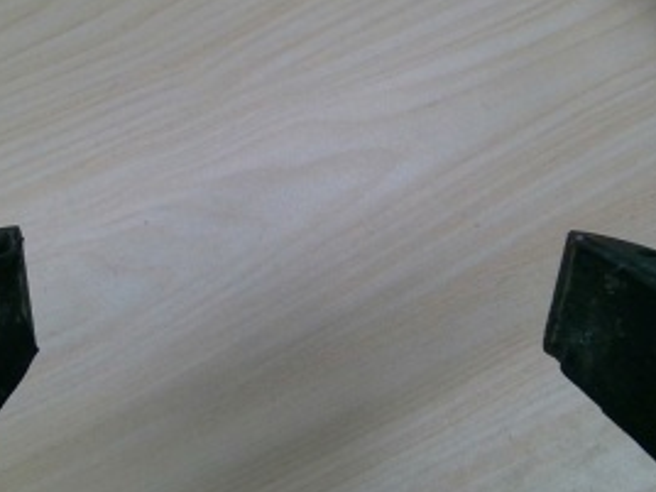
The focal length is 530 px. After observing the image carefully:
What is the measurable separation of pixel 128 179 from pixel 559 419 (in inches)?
6.96

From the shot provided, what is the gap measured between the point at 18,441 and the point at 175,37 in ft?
0.57

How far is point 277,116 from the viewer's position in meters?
0.22

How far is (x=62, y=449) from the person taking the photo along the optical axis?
17.1 cm

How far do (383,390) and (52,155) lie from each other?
158 mm

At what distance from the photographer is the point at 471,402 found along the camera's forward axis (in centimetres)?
18.6

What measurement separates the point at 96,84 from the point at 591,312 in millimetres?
204

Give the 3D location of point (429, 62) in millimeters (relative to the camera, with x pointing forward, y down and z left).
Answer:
(228, -76, -41)

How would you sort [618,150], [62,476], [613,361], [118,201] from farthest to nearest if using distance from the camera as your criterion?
1. [618,150]
2. [118,201]
3. [62,476]
4. [613,361]

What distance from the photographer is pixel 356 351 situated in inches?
7.42

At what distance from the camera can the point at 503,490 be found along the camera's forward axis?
17.8 centimetres

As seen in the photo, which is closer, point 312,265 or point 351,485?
point 351,485

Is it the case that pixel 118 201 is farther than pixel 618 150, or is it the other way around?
pixel 618 150

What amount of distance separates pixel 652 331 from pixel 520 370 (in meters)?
0.11

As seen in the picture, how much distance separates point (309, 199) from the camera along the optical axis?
0.20 meters

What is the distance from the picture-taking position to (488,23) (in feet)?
0.78

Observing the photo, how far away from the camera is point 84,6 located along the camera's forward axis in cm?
22.9

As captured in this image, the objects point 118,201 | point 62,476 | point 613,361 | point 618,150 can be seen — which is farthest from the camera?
point 618,150

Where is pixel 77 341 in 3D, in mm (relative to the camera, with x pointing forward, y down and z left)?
(182, 35, 91)

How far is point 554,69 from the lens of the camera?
231 millimetres

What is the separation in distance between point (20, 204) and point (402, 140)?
0.15m

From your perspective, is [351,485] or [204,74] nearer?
[351,485]

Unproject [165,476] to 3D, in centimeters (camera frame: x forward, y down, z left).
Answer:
(17.1, 7.7, 5.4)
